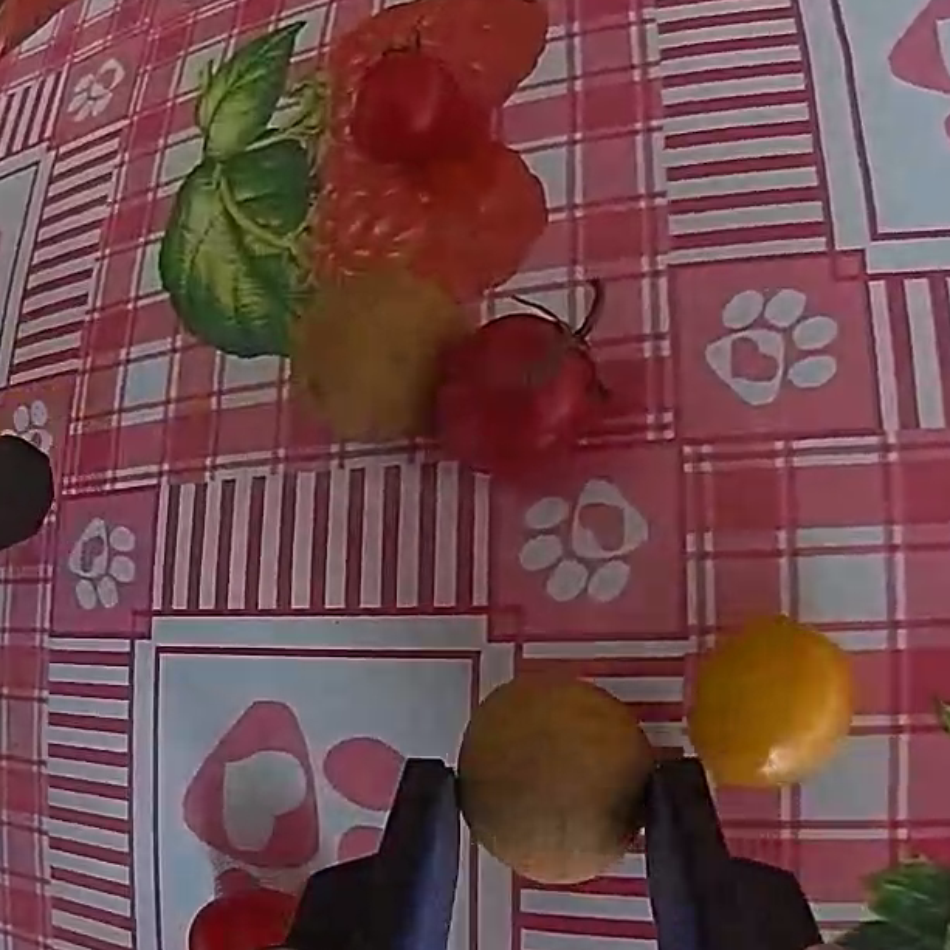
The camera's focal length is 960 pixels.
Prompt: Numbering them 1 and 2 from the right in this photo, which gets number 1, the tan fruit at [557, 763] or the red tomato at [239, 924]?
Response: the tan fruit

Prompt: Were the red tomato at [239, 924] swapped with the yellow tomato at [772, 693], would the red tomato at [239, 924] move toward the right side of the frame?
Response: yes

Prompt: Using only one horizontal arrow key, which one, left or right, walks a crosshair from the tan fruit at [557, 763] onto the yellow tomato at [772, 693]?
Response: right

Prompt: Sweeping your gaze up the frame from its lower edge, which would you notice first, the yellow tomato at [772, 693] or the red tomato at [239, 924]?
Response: the red tomato

